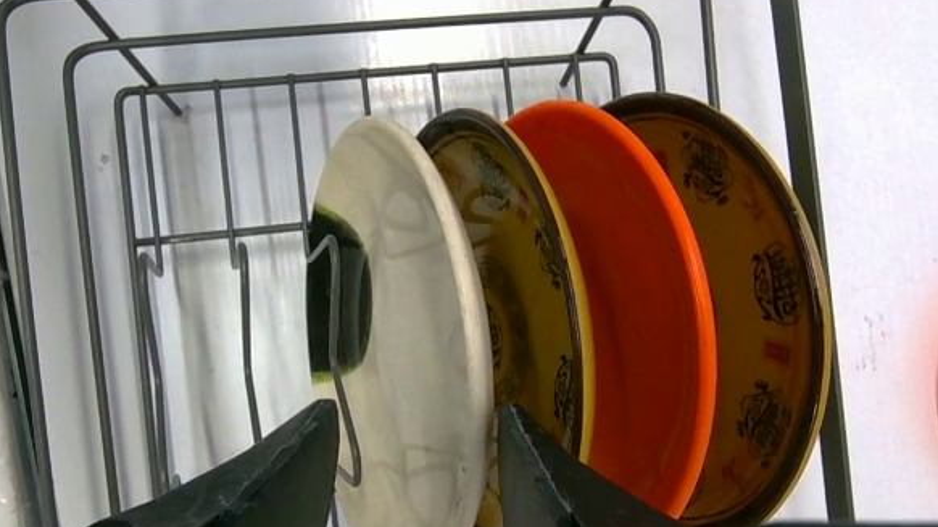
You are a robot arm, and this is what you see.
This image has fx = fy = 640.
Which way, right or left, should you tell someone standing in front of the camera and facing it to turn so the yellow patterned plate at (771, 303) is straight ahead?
left

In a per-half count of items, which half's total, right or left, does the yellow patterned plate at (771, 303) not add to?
left

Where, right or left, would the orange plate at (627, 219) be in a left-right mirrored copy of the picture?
left

